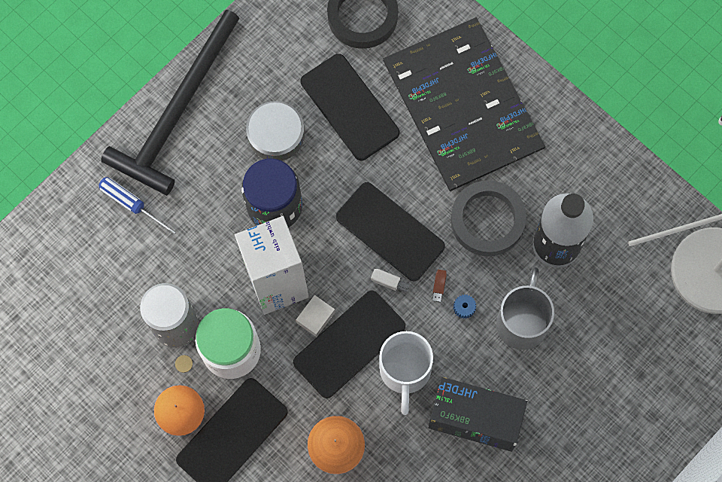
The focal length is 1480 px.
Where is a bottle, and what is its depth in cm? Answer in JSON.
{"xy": [562, 230], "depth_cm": 199.6}
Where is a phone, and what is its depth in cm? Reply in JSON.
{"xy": [232, 434], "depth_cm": 207.6}
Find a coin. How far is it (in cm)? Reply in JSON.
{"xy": [183, 364], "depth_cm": 211.1}
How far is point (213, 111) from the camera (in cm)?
221.7
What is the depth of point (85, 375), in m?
2.110
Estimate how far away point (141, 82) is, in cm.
309.0
